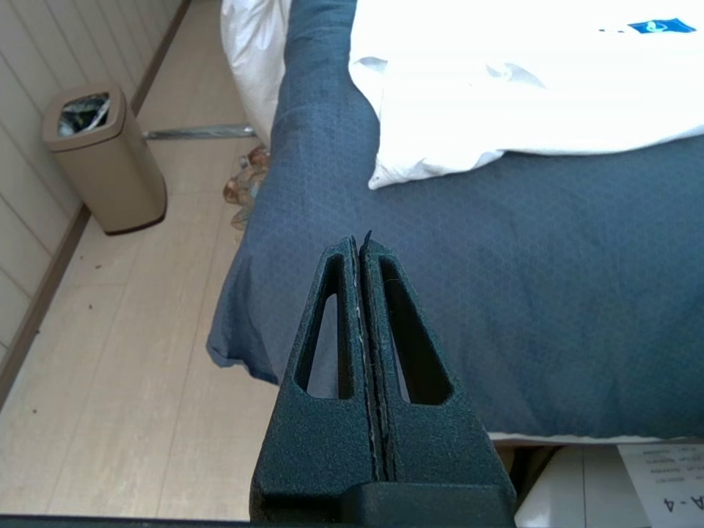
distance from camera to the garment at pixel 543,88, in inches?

15.8 inches

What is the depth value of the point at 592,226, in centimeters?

35.7 centimeters

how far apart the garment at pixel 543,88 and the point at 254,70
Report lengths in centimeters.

73.5 centimeters

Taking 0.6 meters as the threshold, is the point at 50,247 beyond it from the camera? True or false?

True

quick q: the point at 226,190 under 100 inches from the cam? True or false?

True

